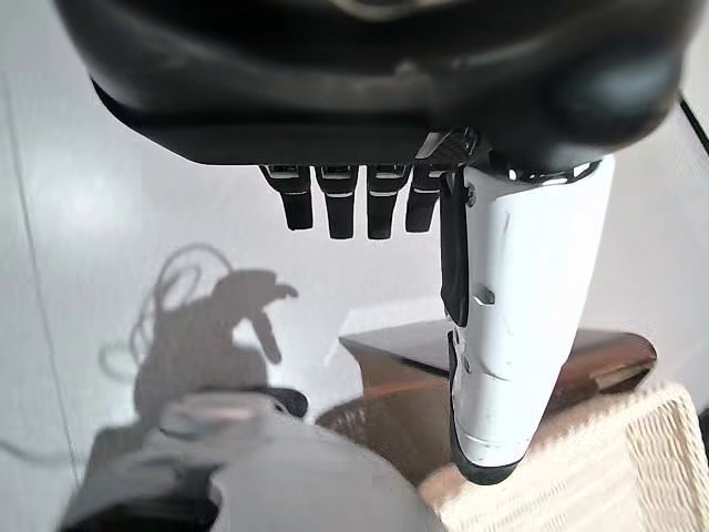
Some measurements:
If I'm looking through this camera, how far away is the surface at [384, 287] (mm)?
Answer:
726
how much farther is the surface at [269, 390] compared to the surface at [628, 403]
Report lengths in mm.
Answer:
294
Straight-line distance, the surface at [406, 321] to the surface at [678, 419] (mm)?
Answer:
441
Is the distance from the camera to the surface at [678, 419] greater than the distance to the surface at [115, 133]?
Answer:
no
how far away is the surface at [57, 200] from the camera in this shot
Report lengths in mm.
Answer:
582
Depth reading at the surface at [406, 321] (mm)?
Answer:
731
